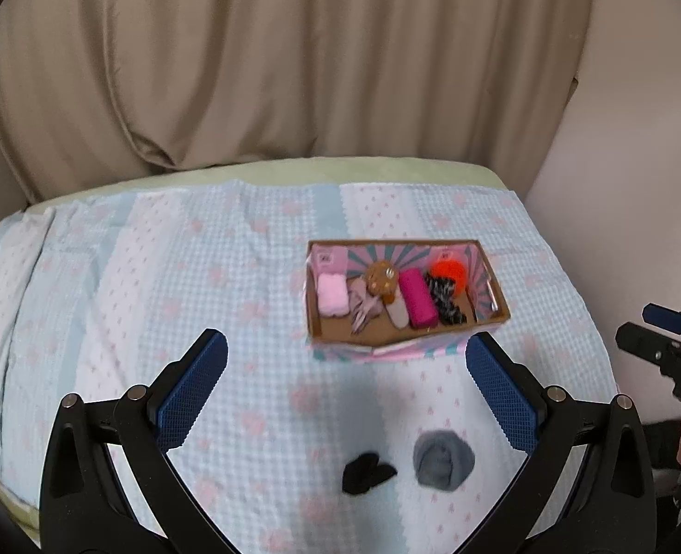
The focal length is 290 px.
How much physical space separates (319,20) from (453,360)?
0.752m

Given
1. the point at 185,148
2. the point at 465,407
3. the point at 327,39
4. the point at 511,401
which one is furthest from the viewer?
the point at 185,148

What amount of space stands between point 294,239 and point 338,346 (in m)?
0.283

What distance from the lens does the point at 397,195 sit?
0.669 metres

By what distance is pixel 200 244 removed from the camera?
21.54 inches

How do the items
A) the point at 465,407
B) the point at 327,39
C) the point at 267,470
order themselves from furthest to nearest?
the point at 327,39 > the point at 465,407 > the point at 267,470

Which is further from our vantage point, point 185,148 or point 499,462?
point 185,148

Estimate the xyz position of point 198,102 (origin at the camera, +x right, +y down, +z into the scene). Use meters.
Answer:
(-0.332, -0.393, 0.505)

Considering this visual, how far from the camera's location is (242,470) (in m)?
0.317

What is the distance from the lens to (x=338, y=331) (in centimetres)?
45.2

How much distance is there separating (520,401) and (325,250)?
0.387 meters

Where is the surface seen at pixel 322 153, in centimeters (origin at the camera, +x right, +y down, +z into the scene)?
(-5.4, -34.8, 75.3)

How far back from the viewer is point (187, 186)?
64.1cm

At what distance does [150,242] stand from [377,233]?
51.4 centimetres

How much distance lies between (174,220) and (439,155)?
2.527 ft

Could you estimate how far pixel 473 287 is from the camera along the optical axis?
0.483 metres

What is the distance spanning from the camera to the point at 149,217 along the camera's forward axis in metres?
0.585

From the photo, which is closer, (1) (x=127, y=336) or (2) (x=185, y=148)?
(1) (x=127, y=336)

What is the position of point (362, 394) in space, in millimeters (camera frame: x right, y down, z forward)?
(32, 177, 404)

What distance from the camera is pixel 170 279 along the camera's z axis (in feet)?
1.618

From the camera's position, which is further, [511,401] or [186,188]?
[186,188]

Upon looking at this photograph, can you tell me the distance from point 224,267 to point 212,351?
1.503 feet

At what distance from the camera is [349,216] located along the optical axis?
617 millimetres
